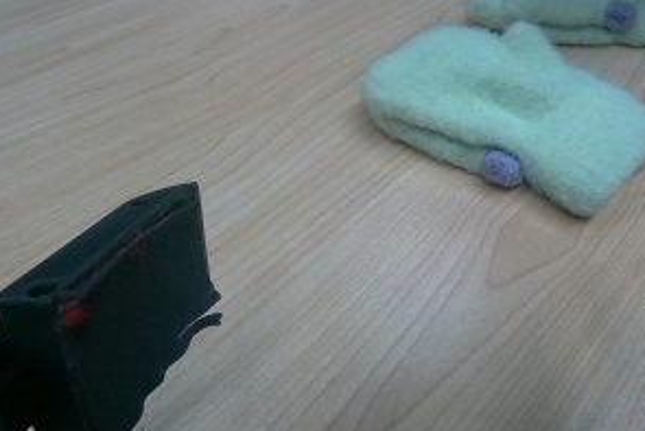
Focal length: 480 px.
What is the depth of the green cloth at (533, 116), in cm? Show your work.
Physical size: about 10.6 cm
Edge pixels: (398, 49), (637, 168)
Size in pixels = sqrt((637 - 398)^2 + (168 - 49)^2) = 267 px
Depth = focal length * physical size / size in pixels = 480 * 10.6 / 267 = 19.1 cm
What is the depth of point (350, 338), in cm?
13.6
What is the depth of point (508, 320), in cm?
13.8
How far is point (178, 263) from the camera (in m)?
0.081
